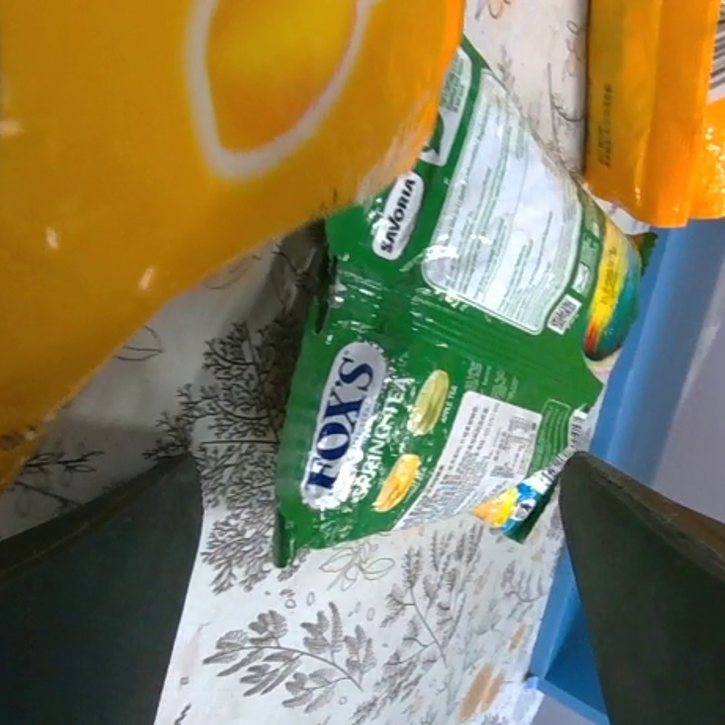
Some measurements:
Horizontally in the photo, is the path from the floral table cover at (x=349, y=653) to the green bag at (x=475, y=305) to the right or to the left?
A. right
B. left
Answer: A
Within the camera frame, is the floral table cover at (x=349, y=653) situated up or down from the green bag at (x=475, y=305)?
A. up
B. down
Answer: B
